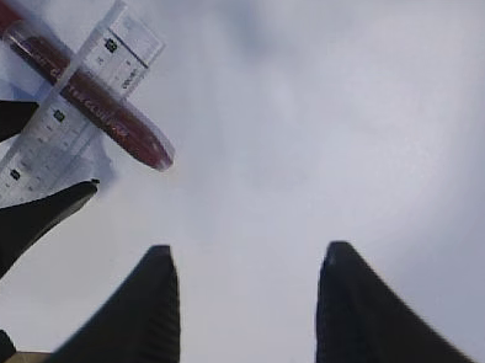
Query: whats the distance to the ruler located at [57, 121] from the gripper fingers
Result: 7.8 inches.
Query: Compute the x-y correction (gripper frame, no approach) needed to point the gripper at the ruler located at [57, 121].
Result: 3.4 inches left / 1.7 inches down.
